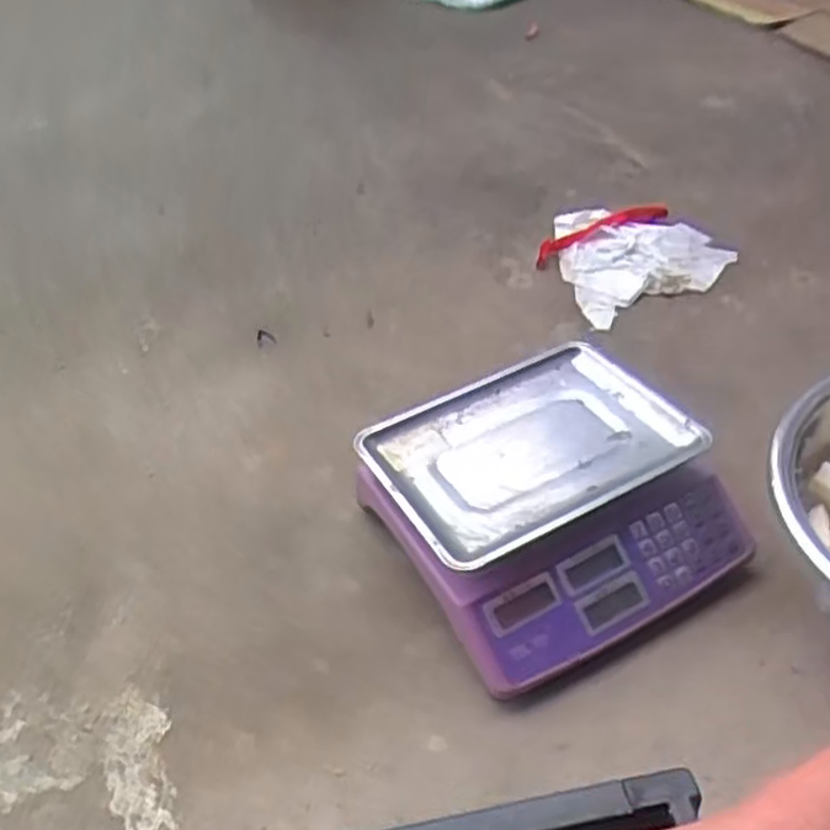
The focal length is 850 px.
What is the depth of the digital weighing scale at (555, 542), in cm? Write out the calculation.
Opposite edges: (419, 573), (708, 430)
True size ≈ 30.4 cm
Size in pixels = √((708 - 419)² + (573 - 430)²) = 322 px
Depth = focal length × true size / size in pixels = 850 × 30.4 / 322 = 80.2 cm
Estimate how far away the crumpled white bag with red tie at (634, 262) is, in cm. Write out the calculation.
Opposite edges: (558, 261), (737, 261)
True size ≈ 27.6 cm
Size in pixels = 737 - 558 = 179 px
Depth = focal length × true size / size in pixels = 850 × 27.6 / 179 = 131.1 cm
